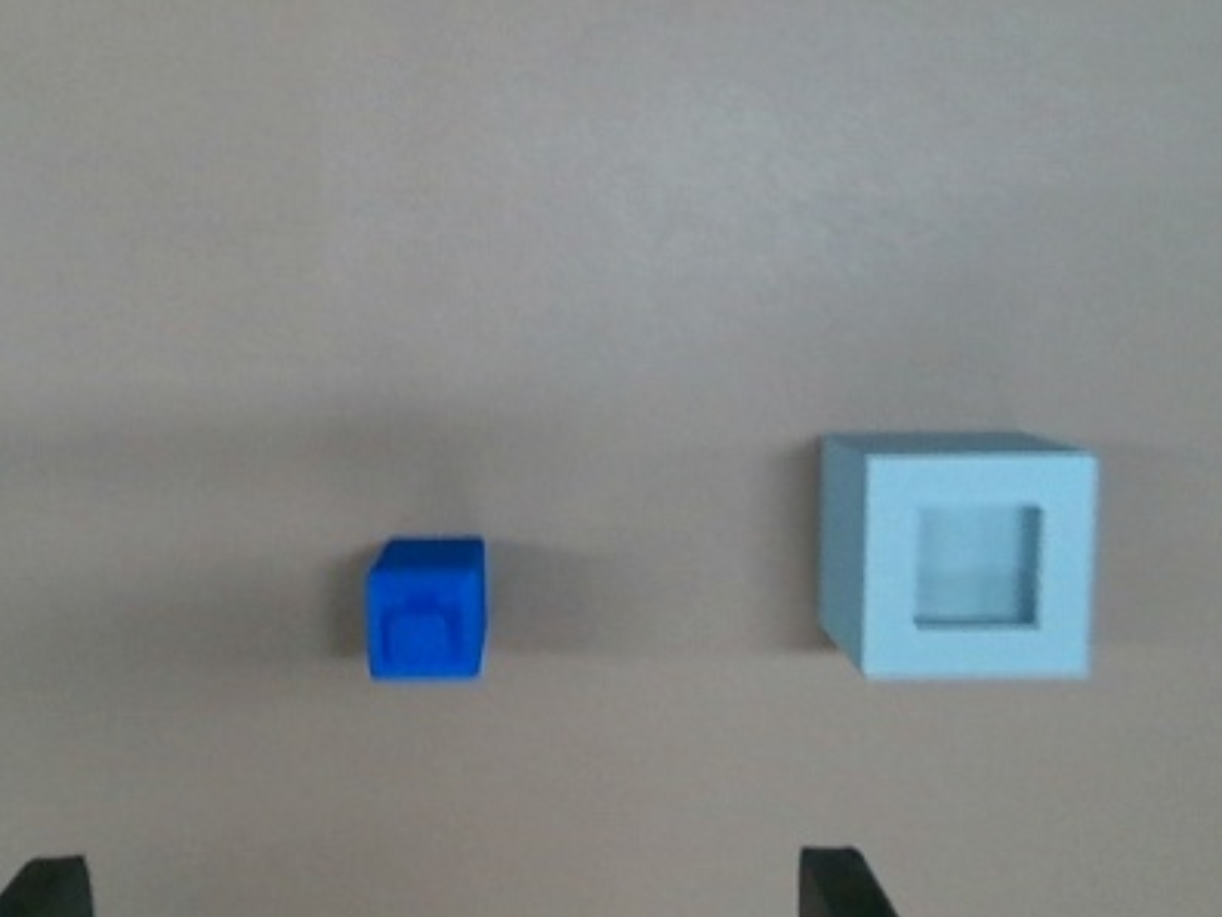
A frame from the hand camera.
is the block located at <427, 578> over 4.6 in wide no
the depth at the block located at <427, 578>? about 19.2 in
